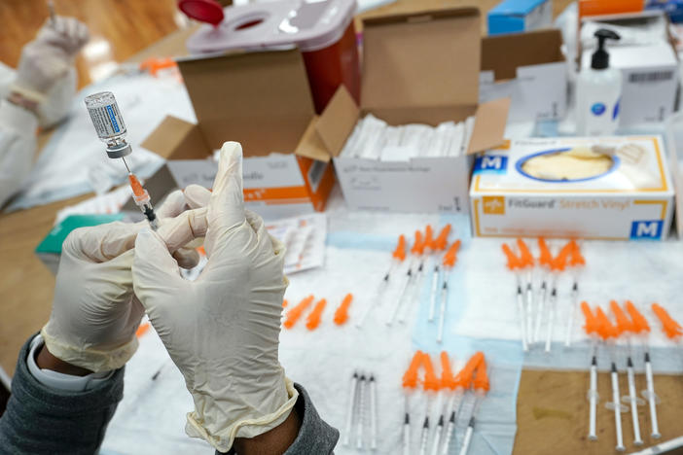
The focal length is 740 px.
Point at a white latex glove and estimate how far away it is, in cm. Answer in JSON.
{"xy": [223, 314], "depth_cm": 59.9}
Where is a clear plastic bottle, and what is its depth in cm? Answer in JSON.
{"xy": [598, 92], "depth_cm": 87.6}
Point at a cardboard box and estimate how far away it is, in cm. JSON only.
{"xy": [409, 95], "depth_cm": 96.2}
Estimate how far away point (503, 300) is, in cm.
78.9
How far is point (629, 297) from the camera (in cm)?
75.8
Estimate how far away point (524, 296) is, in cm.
78.5
